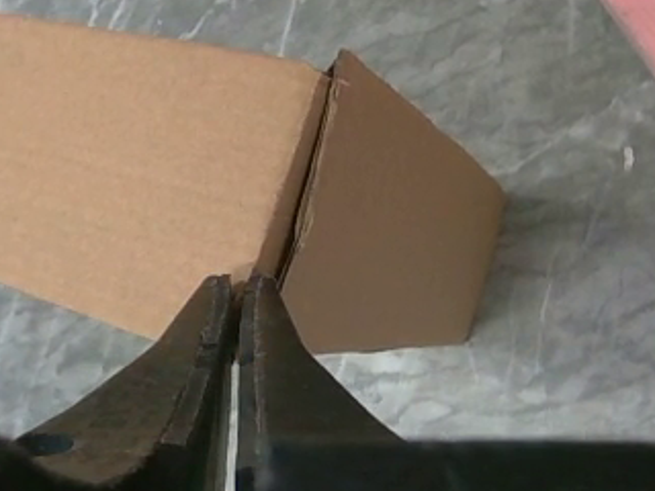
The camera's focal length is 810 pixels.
1. Can you tell me which is farther away, the spot at [185, 311] or the spot at [23, 269]?
The spot at [23, 269]
2. Can you tell me which is farther away, the spot at [361, 260] or the spot at [486, 244]?
The spot at [486, 244]
3. Can you tell me which is farther away, the spot at [41, 252] or the spot at [228, 1]?
The spot at [228, 1]
4. Depth estimate for the spot at [39, 170], please.
6.7 inches
